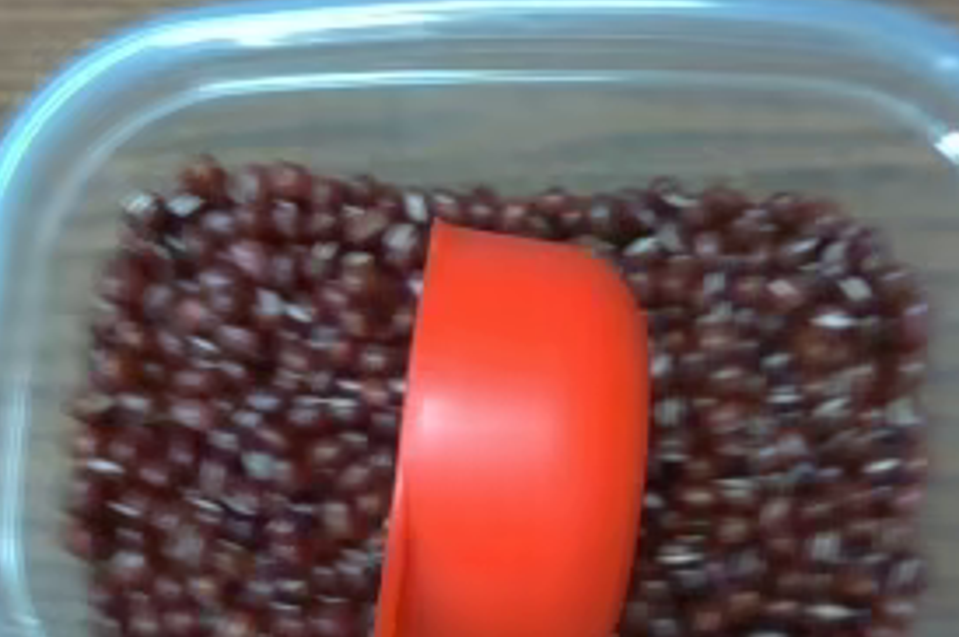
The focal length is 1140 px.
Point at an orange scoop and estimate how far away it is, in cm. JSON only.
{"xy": [512, 526], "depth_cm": 12.4}
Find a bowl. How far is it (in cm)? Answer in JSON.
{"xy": [582, 89], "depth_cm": 16.9}
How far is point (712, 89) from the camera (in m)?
0.166
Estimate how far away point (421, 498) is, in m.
0.123
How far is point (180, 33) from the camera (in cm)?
16.2
